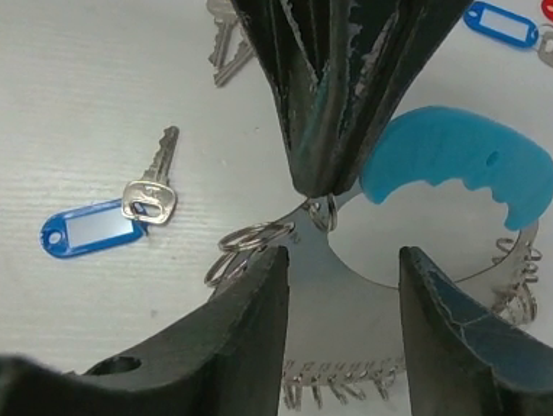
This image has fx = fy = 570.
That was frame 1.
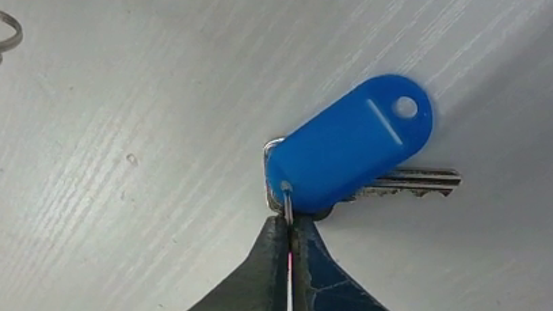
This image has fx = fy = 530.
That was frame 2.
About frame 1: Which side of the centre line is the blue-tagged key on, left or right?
Left.
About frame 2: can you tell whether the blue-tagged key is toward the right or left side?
Right.
